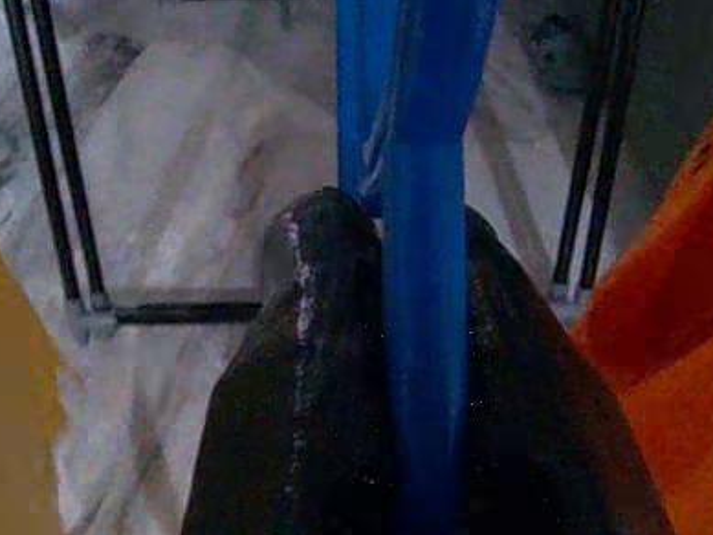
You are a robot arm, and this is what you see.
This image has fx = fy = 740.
Which object lies further away from the lens, the spot at (x=143, y=510) or the spot at (x=437, y=272)?
the spot at (x=143, y=510)
I want the depth gap: how far behind the spot at (x=460, y=204) is the spot at (x=559, y=266)?
0.832 metres
Which one is more in the foreground, the spot at (x=173, y=363) or the spot at (x=266, y=403)?
the spot at (x=266, y=403)
Depth to the spot at (x=550, y=136), please.
1.111 metres
Estimate the real-world distance between the spot at (x=559, y=266) and the spot at (x=143, y=510).
0.544 metres
Estimate how far the spot at (x=173, y=363) lies from the spot at (x=550, y=136) in the physical scene.
0.635 metres
